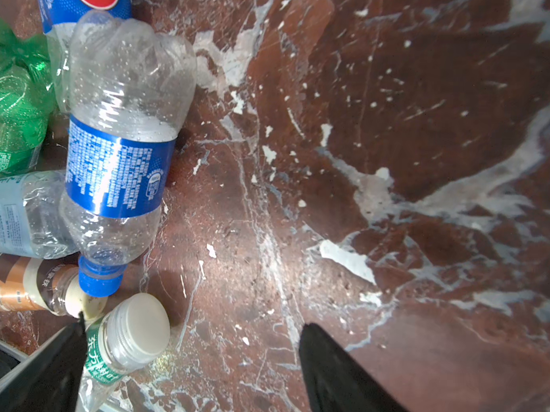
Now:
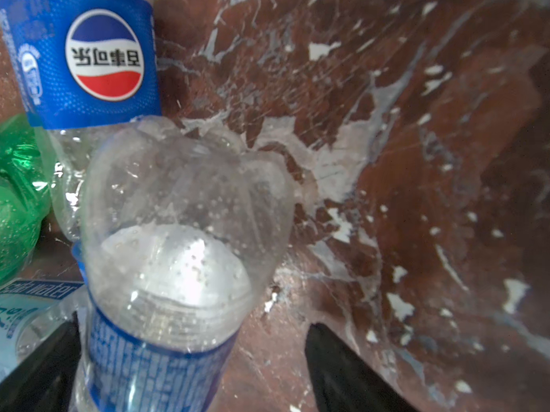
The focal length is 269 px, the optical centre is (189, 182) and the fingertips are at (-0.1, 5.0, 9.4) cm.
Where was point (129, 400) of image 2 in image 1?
[88, 180]
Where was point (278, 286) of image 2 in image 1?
[201, 153]
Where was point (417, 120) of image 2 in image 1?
[277, 26]
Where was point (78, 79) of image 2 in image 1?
out of view
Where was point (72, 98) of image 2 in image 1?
[71, 2]
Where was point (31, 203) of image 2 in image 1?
[41, 93]
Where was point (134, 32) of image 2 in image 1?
out of view
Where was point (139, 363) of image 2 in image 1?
[95, 148]
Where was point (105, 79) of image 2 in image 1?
out of view
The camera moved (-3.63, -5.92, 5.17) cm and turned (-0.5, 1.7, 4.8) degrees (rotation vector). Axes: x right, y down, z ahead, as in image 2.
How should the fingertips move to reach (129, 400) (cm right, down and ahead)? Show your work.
Same point in image 1: (88, 180)
Lens distortion: small
Corrected for the turn = (88, 180) rotated by (0.5, -1.7, -4.8) degrees = (79, 187)
Shift in y = 187 - 400 = -213 px
Pixels from centre = 187 - 182 = 5 px
Depth = (focal length * move down - pixels from centre * move ahead) / shift = (269 * (-5.92) - 5 * 5.17) / (-213) = (-1592.48 - 25.85) / (-213) = -1618.33 / (-213) = 7.6 cm
Right of the camera ≈ -1.7 cm
Down from the camera ≈ 5.8 cm
Offset = (right, down, depth) - fingertips = (-1.7, 5.8, 7.6) - (-0.1, 5.0, 9.4) = (-1.6, 0.8, -1.8) cm
Between the fingers? yes
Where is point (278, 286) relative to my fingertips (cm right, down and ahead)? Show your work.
Same point in image 1: (201, 153)
Lens distortion: small
Corrected for the turn = (201, 153) rotated by (0.5, -1.7, -4.8) degrees = (190, 150)
Shift in y = 150 - 286 = -136 px
Pixels from centre = 150 - 182 = -32 px
Depth = (focal length * move down - pixels from centre * move ahead) / shift = (269 * (-5.92) - (-32) * 5.17) / (-136) = (-1592.48 - (-165.44)) / (-136) = -1427.04 / (-136) = 10.5 cm
Right of the camera ≈ 3.4 cm
Down from the camera ≈ 3.8 cm
Offset = (right, down, depth) - fingertips = (3.4, 3.8, 10.5) - (-0.1, 5.0, 9.4) = (3.5, -1.2, 1.1) cm
Between the fingers? maybe
